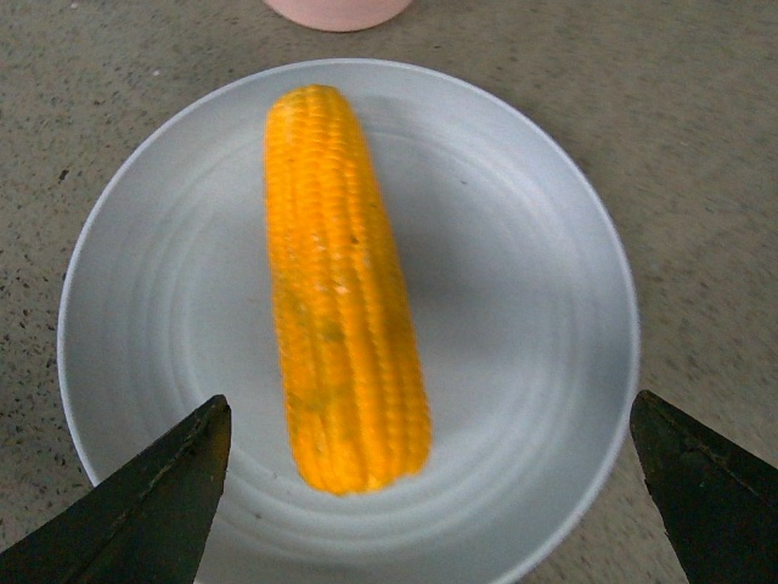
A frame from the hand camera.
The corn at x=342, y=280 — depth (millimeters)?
163 mm
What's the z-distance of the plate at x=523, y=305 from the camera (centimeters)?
20.9 cm
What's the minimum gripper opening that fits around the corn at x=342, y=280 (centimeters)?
4.8 cm
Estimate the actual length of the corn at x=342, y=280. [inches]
5.8 in
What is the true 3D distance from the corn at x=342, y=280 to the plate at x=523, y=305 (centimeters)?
8.7 cm
